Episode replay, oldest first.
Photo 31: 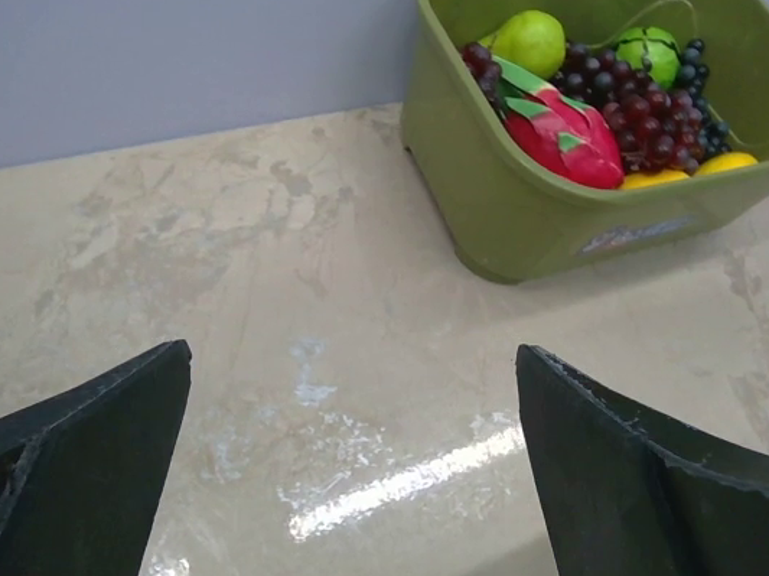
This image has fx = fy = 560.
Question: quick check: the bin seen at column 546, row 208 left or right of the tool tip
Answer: Right.

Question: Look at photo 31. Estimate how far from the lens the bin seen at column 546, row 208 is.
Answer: Roughly 15.9in.

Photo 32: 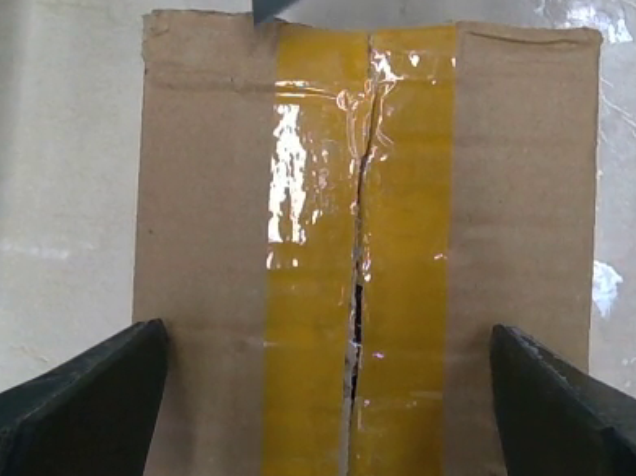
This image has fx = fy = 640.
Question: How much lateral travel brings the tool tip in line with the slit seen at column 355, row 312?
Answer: 0.3in right.

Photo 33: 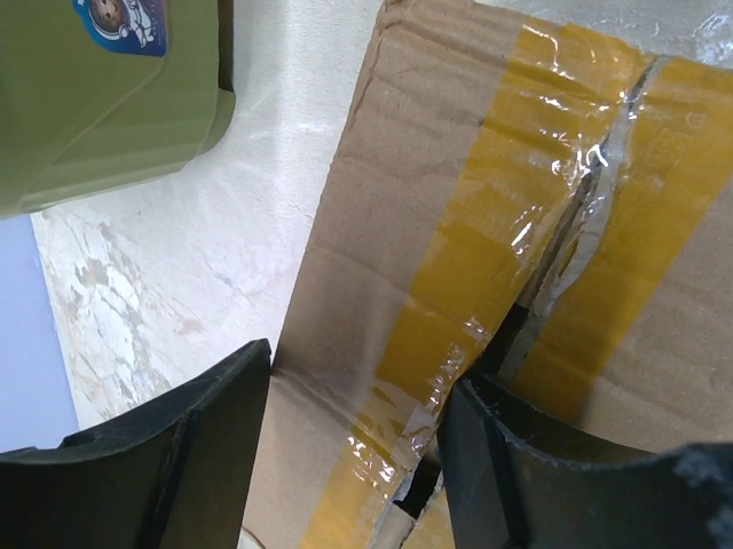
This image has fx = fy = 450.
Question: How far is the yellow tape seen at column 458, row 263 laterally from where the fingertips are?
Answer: 1.2in right.

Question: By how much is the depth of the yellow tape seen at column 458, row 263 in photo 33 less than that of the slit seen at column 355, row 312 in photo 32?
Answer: 1.3in.

